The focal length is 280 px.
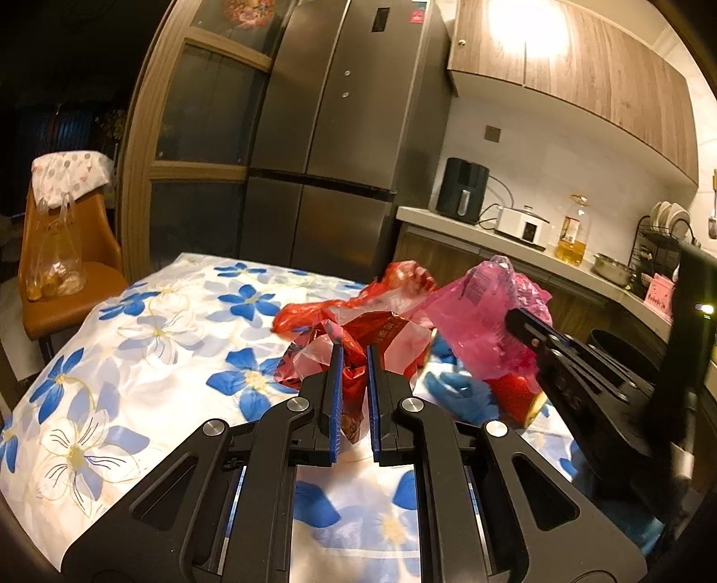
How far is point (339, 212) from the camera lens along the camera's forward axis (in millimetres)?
979

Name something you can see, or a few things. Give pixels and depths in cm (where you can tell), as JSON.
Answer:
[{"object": "red bag", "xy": [314, 314]}, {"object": "floral-clothed desk", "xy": [135, 323], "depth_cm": 24.4}, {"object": "red-and-white plastic bag", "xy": [359, 341], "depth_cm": 13.8}]

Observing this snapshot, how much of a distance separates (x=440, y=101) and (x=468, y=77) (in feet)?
0.671

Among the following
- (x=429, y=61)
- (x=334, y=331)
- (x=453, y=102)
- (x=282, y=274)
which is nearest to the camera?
(x=334, y=331)

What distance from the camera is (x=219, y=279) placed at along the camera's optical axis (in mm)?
424

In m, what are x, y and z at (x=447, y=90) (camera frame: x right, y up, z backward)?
(0.482, 1.011, -1.095)

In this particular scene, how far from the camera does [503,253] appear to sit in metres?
0.871

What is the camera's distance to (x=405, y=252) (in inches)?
41.08

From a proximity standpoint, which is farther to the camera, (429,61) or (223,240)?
(223,240)

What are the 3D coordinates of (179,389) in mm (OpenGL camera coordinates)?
(-154, -91, -190)

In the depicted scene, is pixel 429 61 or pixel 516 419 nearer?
pixel 516 419

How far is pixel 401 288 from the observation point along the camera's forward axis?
0.288 metres

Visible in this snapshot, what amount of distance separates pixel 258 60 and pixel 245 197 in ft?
2.334

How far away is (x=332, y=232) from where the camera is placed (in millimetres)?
1011

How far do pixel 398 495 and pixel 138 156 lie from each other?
1.145 m

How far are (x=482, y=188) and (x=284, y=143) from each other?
93.5 centimetres

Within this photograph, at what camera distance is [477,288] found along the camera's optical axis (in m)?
0.197

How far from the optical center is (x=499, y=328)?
0.188 meters
